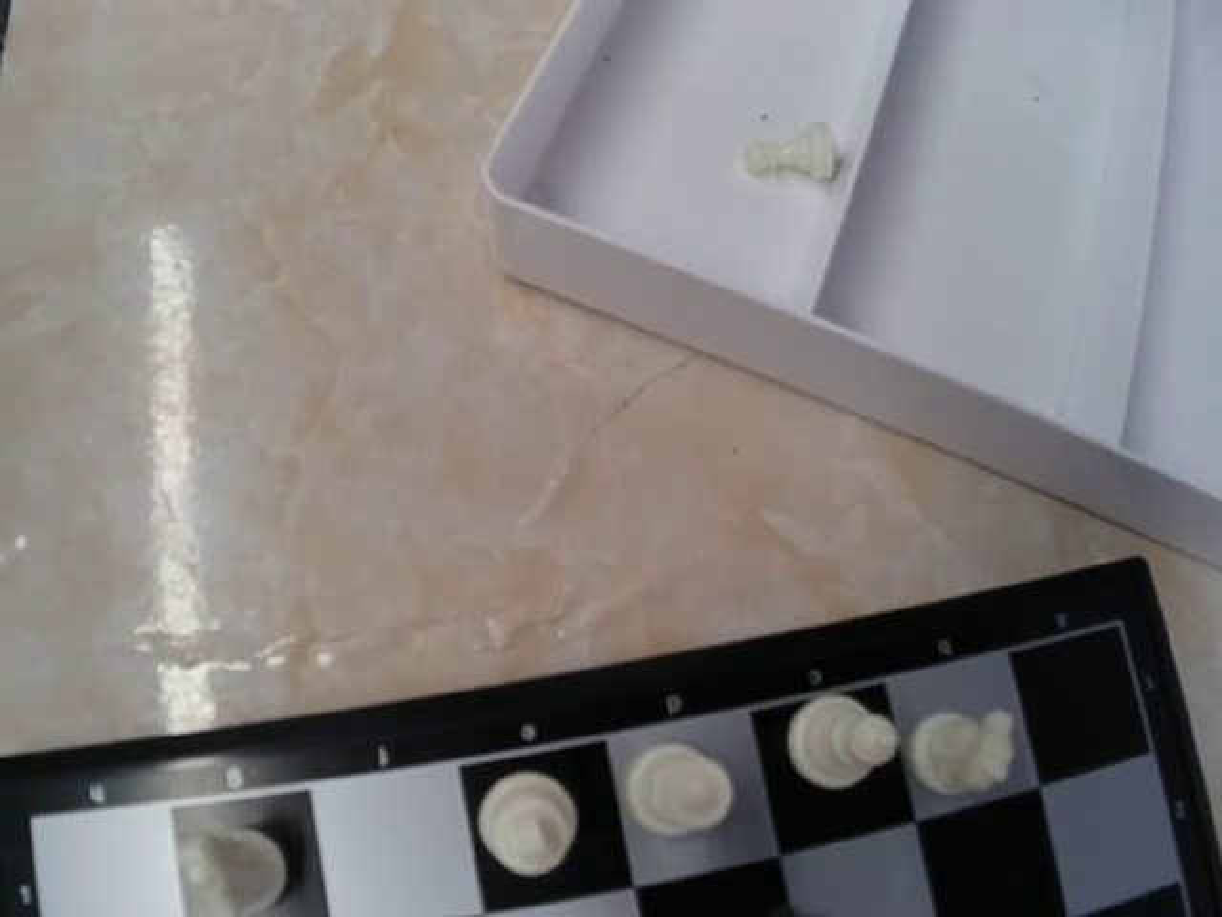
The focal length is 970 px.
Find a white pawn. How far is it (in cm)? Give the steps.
Position in the image: (842, 740)
Endpoints: (804, 706), (870, 772)
Size in pixels = √((870 − 804)² + (772 − 706)²) = 93 px
Real size ≈ 2.0 cm
Depth = focal length × real size / size in pixels = 970 × 2.0 / 93 = 20.9 cm
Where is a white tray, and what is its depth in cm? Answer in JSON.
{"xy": [1003, 297], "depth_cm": 25.8}
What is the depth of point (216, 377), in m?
0.24
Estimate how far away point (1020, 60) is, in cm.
28.5
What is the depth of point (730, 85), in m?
0.27
